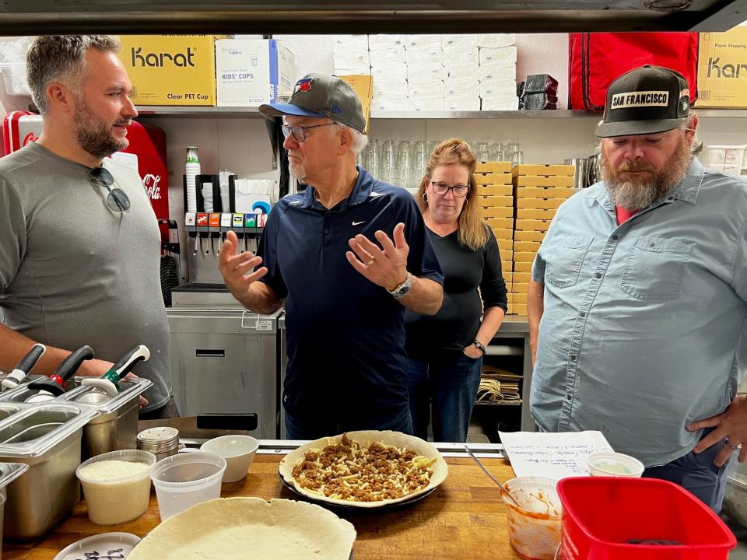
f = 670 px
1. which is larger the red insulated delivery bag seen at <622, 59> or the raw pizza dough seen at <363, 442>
the red insulated delivery bag
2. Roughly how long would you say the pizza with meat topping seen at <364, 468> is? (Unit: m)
Somewhere around 0.31 m.
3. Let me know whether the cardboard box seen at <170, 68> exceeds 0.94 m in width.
No
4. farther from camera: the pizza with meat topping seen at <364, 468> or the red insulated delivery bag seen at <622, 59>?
The more distant is the red insulated delivery bag.
